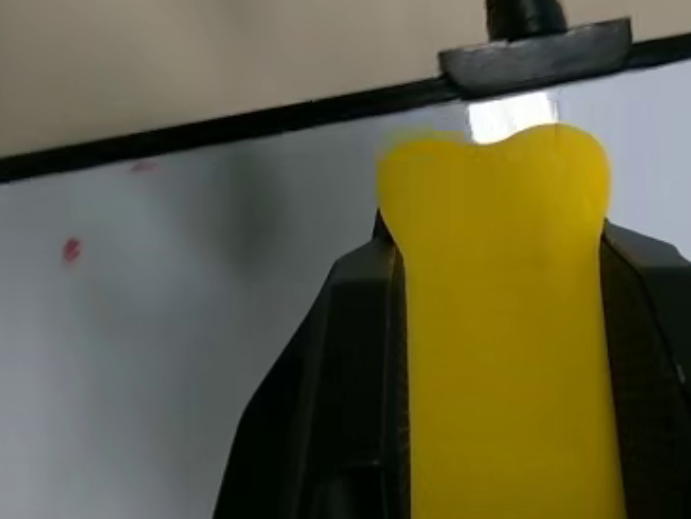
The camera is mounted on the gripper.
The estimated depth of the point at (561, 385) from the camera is 3.3 inches.
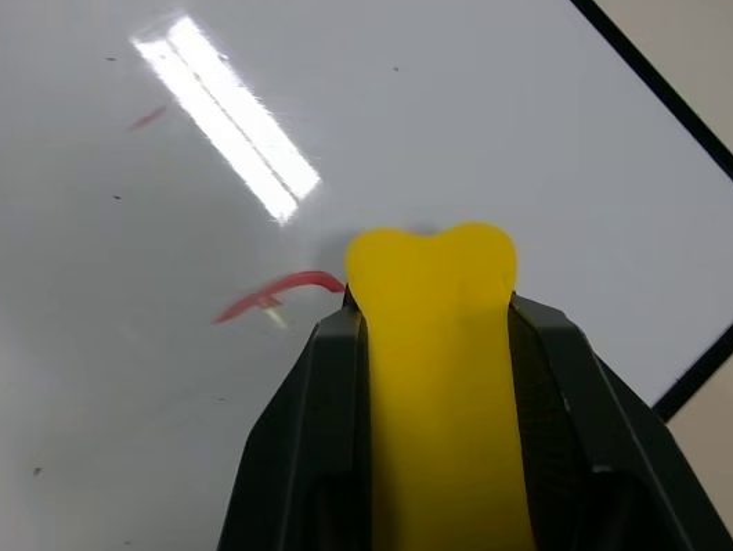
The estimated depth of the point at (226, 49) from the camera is 4.8 inches.
